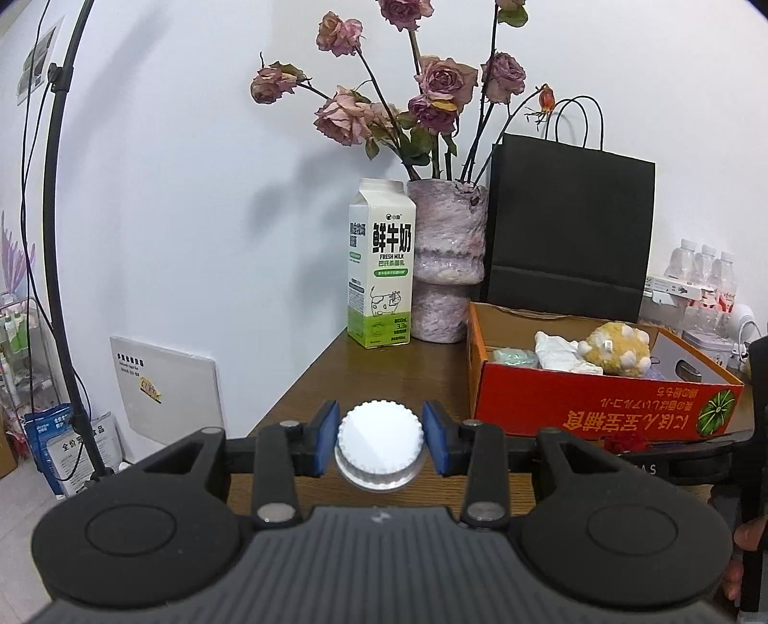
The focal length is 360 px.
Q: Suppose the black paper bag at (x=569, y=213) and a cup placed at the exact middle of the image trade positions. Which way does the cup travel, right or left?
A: right
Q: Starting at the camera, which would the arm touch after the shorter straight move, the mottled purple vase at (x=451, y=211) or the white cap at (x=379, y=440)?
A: the white cap
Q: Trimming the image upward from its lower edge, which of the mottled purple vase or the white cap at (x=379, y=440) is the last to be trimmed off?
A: the mottled purple vase
